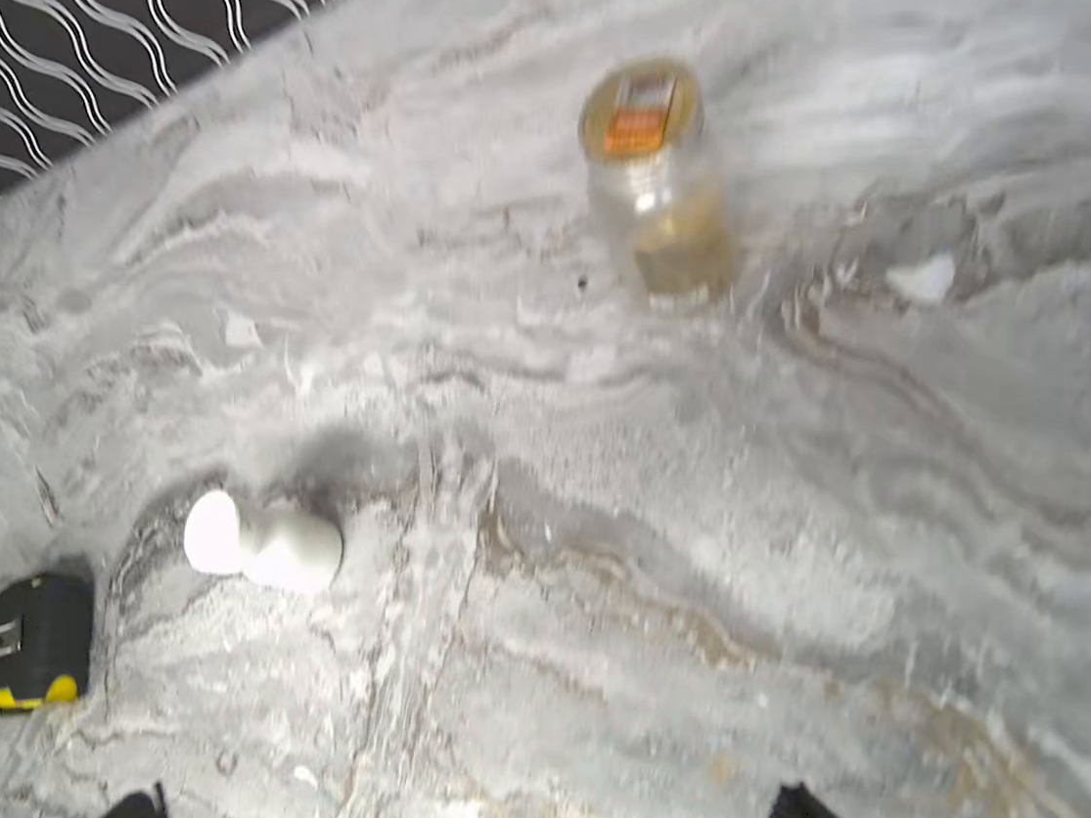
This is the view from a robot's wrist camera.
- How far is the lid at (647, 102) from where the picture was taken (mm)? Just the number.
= 211
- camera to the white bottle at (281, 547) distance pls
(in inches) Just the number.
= 11.6
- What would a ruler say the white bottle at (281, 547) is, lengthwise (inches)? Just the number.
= 2.9
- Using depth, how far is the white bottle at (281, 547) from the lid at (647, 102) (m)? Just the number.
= 0.219
